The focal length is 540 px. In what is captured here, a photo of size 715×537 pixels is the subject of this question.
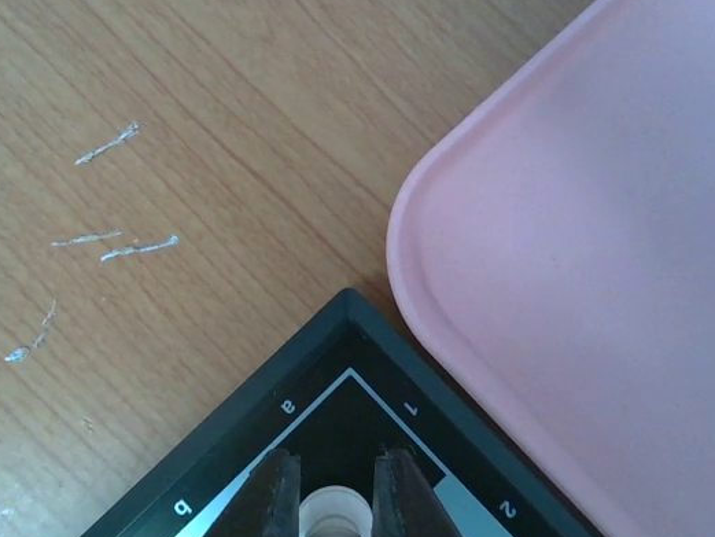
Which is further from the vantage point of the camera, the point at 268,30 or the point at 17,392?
the point at 268,30

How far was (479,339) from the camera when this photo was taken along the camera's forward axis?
0.462ft

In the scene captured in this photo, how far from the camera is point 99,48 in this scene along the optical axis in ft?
0.481

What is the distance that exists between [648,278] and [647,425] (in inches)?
1.54

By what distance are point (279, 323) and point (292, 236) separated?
2.3 centimetres

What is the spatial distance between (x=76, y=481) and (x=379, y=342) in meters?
0.083

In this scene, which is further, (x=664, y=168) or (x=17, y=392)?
(x=664, y=168)

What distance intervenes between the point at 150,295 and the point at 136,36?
73 mm

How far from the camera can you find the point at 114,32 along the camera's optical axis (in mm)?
148

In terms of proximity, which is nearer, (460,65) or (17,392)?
(17,392)

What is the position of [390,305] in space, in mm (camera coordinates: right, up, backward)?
(9, -10, -142)

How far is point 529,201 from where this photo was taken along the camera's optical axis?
14.8cm

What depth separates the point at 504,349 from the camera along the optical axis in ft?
0.464

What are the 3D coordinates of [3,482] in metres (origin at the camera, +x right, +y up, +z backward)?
(-0.088, -0.053, -0.126)

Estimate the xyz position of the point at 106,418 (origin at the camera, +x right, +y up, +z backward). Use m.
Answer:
(-0.064, -0.038, -0.131)

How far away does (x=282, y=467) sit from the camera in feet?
0.269

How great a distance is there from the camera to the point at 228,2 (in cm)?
15.2

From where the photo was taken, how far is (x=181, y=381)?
5.29 inches

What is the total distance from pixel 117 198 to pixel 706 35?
172 mm

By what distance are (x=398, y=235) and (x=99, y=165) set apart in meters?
0.082

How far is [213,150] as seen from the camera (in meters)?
0.145
